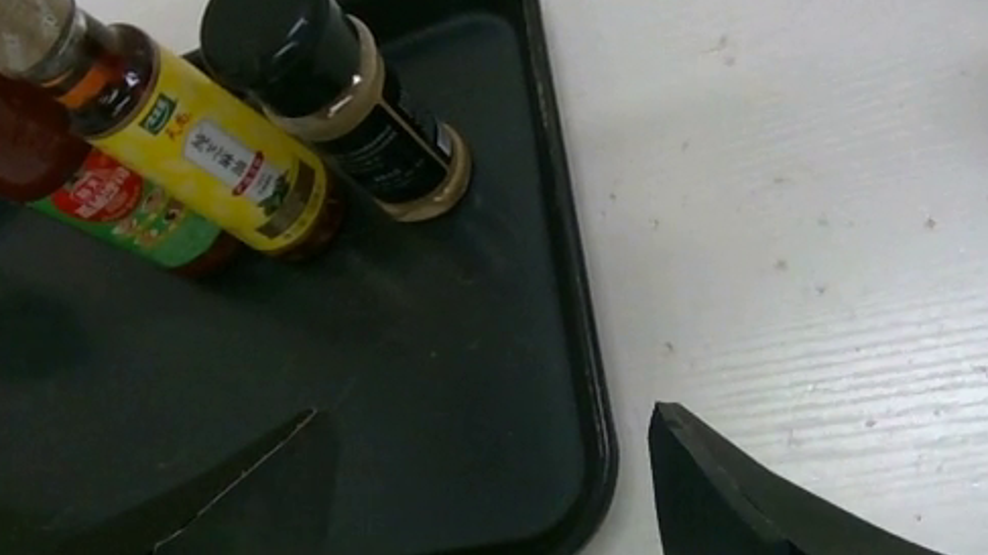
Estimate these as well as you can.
**The tray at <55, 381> left of the gripper? (Y/N)**
Y.

**What side-to-side motion aligns the claw with the slim bottle at <141, 102>? (Unit: cm)**
10.5 cm left.

**if the hand moves 6 cm straight ahead, does it still fall short of the tray
(Y/N)**
Y.

**What forward advance puts the fingertips level with the slim bottle at <141, 102>? (Unit: cm)**
~11.9 cm.

